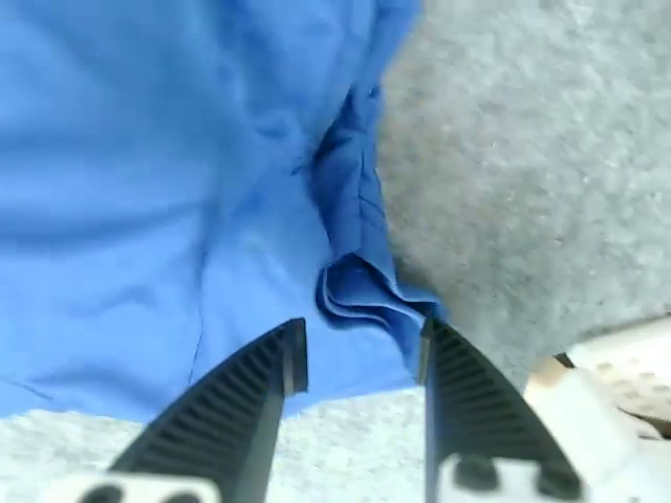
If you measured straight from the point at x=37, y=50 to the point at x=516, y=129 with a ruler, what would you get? approx. 17.1 centimetres
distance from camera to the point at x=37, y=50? approx. 16.3 centimetres
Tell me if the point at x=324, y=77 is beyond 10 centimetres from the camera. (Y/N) Y
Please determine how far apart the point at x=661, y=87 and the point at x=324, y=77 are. approx. 11.6 centimetres
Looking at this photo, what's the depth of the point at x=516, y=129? approx. 17.2 centimetres
